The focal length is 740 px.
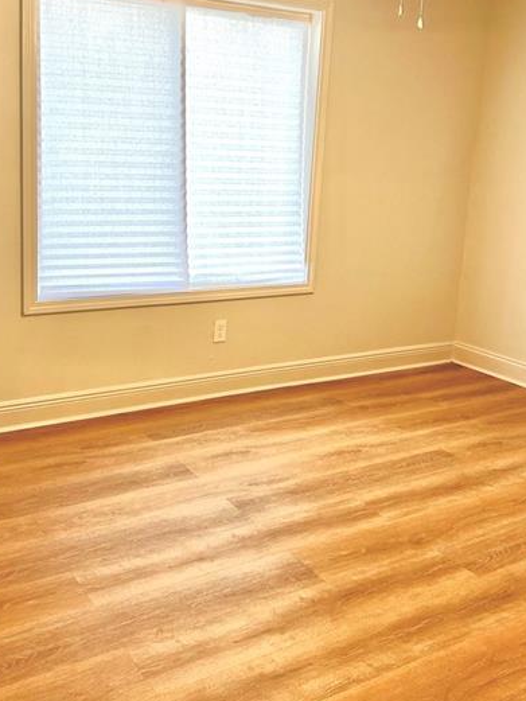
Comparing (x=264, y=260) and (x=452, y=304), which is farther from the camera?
(x=452, y=304)

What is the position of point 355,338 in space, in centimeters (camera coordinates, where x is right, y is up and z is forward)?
(57, 8, 458)

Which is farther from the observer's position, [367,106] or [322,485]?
[367,106]

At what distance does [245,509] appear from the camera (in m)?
2.93

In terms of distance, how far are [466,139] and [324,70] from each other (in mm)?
1208

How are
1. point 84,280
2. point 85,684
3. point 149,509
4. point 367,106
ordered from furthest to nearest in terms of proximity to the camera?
point 367,106 > point 84,280 > point 149,509 > point 85,684

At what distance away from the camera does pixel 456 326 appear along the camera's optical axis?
5047mm

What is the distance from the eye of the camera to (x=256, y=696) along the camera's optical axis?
198 centimetres

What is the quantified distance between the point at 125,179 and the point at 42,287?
66 cm

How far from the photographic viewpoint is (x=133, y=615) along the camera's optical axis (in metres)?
2.26

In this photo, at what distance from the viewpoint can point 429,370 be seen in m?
4.84

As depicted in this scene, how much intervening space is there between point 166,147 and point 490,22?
2.35 meters

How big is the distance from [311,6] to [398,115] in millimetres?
865

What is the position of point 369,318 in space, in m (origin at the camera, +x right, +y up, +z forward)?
(0.65, 0.20, 4.60)

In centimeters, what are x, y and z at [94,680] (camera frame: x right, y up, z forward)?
(-44, -86, 200)

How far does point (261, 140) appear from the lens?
12.8ft

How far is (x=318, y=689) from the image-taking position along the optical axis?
2.01 m

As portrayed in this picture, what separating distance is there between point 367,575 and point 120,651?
2.82 ft

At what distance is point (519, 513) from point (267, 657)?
1.36m

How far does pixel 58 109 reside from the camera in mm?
3288

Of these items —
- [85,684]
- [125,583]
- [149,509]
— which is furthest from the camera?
[149,509]

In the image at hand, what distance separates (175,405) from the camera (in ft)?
12.9

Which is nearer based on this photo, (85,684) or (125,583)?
(85,684)
